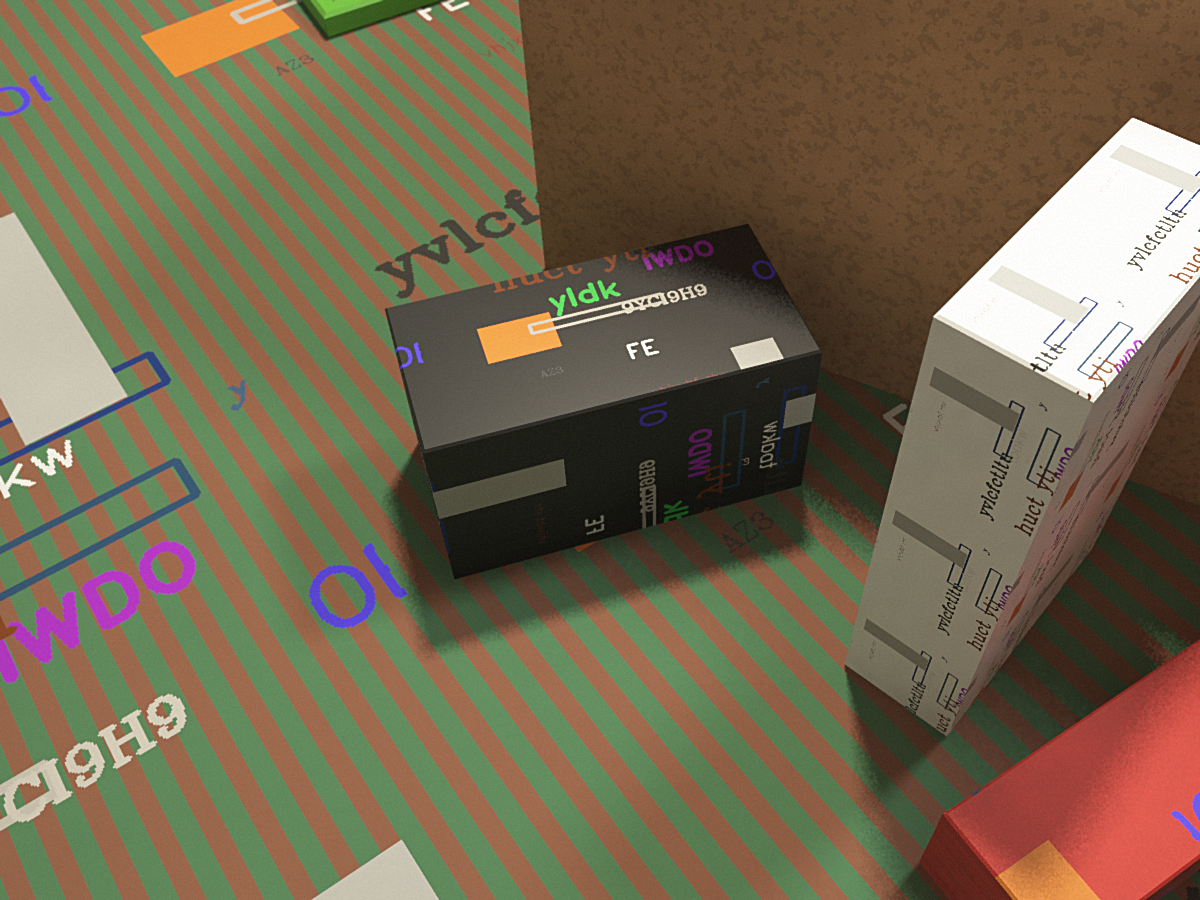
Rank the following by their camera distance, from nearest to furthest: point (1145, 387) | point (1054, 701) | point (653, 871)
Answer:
point (1145, 387) → point (653, 871) → point (1054, 701)

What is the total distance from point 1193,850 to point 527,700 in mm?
191

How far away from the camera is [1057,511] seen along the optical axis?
11.34 inches

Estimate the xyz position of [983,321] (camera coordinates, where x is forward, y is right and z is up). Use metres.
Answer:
(0.257, 0.082, 0.028)

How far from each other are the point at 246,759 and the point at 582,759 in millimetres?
104

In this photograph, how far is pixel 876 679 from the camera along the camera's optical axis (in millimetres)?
374

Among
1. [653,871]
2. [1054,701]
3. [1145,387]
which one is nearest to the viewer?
[1145,387]

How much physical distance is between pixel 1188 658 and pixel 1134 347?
0.131m

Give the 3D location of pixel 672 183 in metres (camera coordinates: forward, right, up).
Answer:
(0.431, 0.026, 0.096)

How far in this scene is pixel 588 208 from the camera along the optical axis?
1.519 ft

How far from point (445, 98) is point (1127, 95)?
34.2cm

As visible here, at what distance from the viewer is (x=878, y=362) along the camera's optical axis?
17.48 inches

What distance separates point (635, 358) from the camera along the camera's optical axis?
0.372m

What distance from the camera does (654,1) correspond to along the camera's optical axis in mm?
379

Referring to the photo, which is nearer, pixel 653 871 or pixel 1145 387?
pixel 1145 387

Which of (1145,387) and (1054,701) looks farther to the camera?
(1054,701)

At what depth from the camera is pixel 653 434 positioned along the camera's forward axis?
14.89 inches

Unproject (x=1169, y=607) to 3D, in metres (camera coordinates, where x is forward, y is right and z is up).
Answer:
(0.391, 0.186, -0.051)

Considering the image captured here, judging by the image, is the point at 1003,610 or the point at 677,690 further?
the point at 677,690

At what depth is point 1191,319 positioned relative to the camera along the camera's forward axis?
291mm

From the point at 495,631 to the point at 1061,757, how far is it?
0.176 m

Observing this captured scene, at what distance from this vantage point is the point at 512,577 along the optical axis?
16.06 inches

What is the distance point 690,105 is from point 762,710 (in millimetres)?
200
